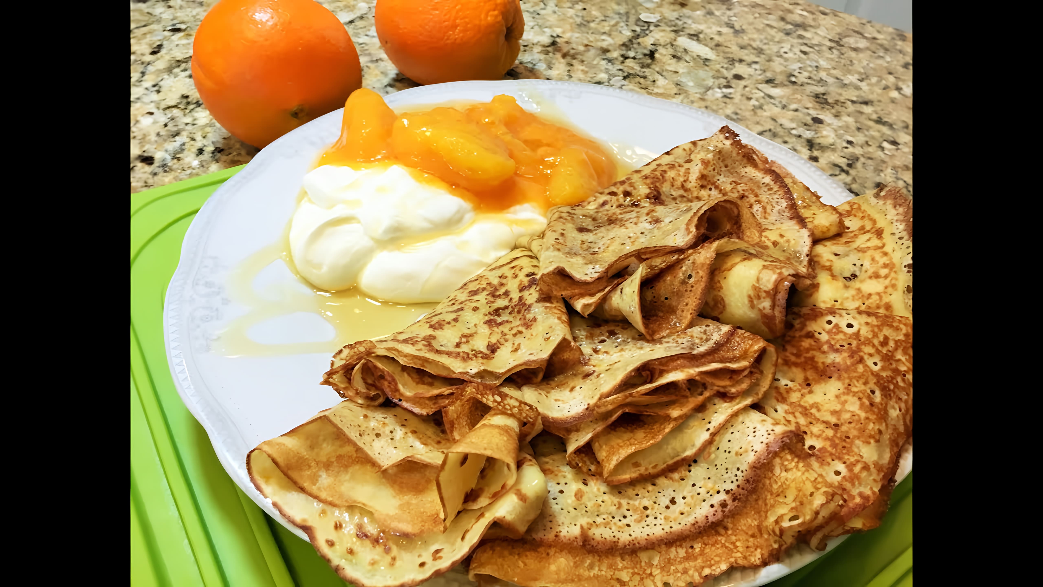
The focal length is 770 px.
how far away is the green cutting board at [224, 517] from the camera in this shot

29.0 cm

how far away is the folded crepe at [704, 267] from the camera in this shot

28.8 cm

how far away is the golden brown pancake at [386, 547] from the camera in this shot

24.4 cm

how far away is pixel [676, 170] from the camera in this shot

36.5 cm

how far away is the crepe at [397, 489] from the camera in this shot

25.7 cm

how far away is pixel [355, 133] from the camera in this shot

38.2 cm

